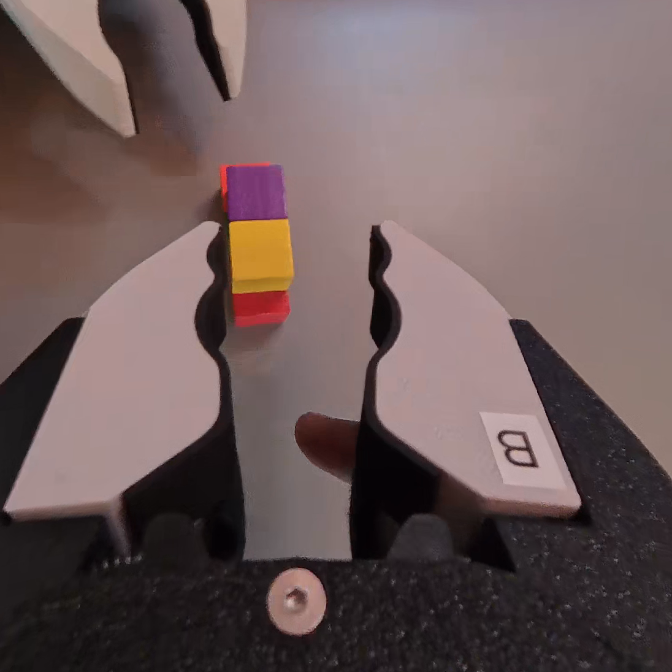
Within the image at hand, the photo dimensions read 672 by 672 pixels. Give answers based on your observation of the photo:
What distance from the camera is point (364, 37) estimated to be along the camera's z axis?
22.5 centimetres

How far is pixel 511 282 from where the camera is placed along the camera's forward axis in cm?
22.2

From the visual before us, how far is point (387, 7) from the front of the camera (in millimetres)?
230

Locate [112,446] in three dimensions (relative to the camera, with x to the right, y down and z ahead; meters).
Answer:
(-0.032, 0.015, 0.071)

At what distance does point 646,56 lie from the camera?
0.839 feet

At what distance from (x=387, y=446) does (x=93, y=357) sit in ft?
0.166

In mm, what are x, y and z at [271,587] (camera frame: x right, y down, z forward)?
(-7, 25, 56)

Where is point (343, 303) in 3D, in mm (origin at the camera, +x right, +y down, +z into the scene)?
(2, -15, 205)

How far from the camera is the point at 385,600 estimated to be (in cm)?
5.5

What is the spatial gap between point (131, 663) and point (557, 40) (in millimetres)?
303

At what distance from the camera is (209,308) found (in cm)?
9.7

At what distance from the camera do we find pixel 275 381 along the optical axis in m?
0.196

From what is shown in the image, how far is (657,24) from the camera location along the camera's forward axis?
0.261m

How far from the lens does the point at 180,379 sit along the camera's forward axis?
0.080 m

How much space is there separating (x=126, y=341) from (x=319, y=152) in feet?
0.507
